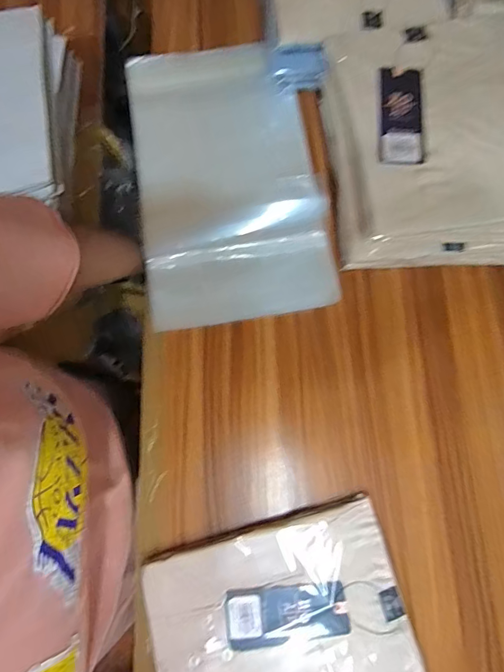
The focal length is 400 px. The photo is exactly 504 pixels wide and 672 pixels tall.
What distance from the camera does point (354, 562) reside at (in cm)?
43.4

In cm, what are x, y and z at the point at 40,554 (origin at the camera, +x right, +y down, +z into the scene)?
(-11.5, 11.7, 22.5)

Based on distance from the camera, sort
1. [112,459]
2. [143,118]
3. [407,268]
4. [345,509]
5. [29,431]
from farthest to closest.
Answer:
[143,118]
[407,268]
[345,509]
[112,459]
[29,431]

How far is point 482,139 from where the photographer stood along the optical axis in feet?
1.281

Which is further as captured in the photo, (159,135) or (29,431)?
(159,135)

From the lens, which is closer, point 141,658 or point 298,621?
point 298,621

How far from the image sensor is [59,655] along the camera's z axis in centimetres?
22.9

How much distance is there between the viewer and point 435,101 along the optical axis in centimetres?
39.5

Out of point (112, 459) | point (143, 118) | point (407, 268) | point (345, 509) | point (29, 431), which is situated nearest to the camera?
point (29, 431)

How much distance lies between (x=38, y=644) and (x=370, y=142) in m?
0.454

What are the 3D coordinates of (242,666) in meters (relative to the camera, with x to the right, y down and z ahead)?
(-0.010, 0.321, 0.418)

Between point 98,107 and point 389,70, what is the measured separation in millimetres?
404

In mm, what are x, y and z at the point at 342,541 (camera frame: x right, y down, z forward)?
(94, 213, 439)

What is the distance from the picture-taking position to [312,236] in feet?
1.653

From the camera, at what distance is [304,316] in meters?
0.490

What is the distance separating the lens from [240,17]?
2.007 feet

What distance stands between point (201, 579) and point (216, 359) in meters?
0.230

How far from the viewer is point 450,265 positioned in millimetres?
490

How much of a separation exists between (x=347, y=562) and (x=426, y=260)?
0.347 metres

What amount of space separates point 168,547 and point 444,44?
0.630 meters

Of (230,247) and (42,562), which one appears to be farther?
(230,247)

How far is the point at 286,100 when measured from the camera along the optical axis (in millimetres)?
539

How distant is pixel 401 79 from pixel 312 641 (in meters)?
0.581
